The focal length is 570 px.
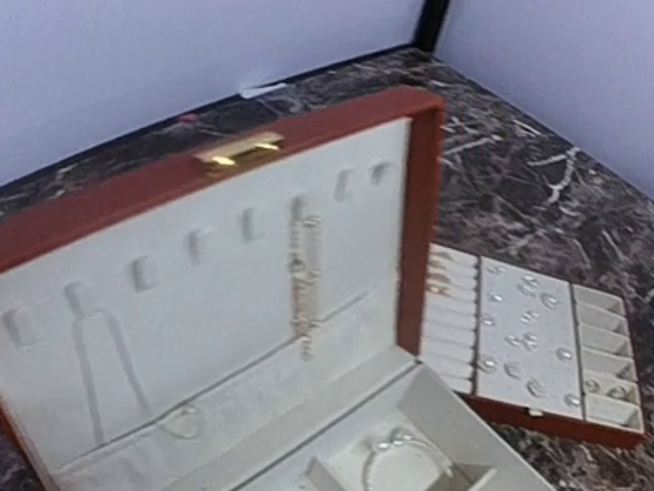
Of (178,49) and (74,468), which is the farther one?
(178,49)

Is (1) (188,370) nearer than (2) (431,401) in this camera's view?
Yes

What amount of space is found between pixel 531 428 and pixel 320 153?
0.911ft

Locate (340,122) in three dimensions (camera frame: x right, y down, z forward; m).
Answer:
(0.005, -0.052, 0.239)

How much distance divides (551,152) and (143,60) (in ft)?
1.65

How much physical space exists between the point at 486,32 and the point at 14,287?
2.686 feet

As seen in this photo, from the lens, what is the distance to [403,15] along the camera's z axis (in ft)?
2.72

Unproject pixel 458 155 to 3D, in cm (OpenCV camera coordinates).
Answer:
(15.1, -10.4, 64.2)

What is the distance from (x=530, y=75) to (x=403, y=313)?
60.6 centimetres

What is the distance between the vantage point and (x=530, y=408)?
383 millimetres

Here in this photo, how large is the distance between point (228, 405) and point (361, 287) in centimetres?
9.7

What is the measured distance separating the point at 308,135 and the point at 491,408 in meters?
0.26

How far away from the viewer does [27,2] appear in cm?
41.1

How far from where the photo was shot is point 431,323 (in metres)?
0.43

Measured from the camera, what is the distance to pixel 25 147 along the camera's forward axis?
0.50 metres

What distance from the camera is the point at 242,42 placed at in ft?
2.08

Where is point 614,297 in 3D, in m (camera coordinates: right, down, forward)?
(0.269, 0.048, 0.486)

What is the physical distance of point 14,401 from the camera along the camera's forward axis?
0.620ft

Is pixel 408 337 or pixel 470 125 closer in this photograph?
pixel 408 337

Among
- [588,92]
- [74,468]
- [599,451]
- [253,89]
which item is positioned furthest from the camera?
[588,92]

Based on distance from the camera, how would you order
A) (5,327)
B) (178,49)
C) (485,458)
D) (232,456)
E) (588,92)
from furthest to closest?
(588,92)
(178,49)
(485,458)
(232,456)
(5,327)

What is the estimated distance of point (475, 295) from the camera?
45.6cm

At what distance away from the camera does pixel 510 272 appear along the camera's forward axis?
484 mm
